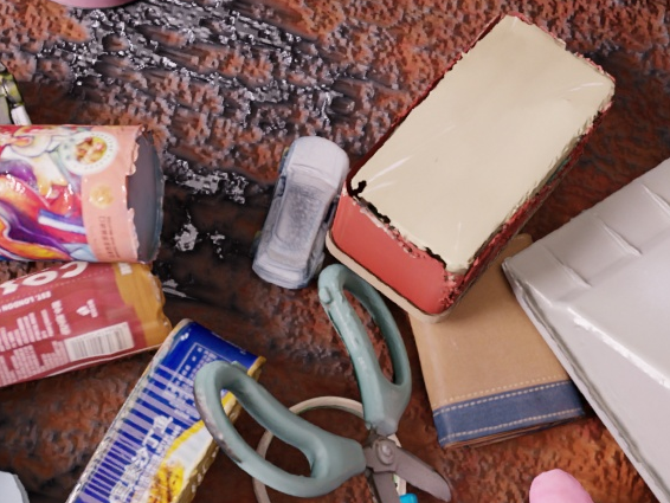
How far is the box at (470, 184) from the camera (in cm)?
59.8
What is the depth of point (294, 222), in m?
0.602
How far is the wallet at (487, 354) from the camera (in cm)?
62.5
